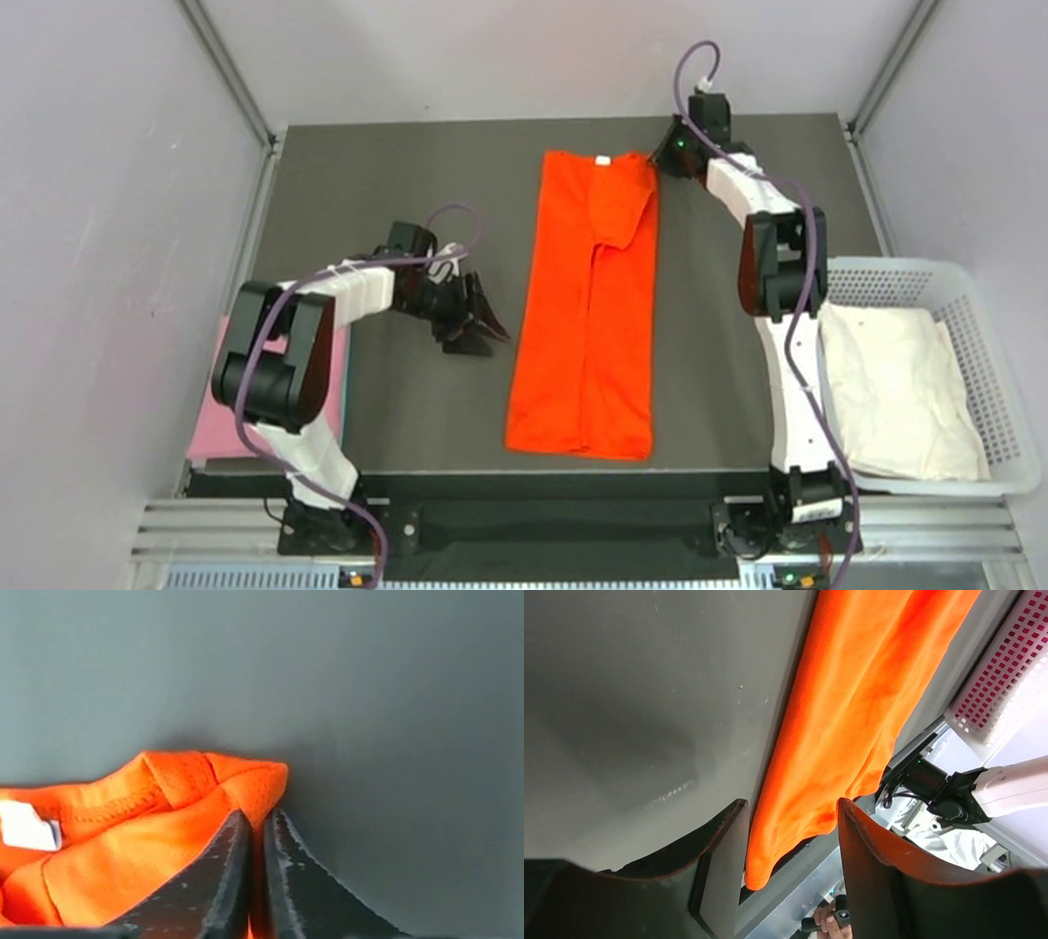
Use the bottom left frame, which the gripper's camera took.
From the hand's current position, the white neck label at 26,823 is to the left.
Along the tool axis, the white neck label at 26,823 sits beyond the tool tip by 0.023 m.
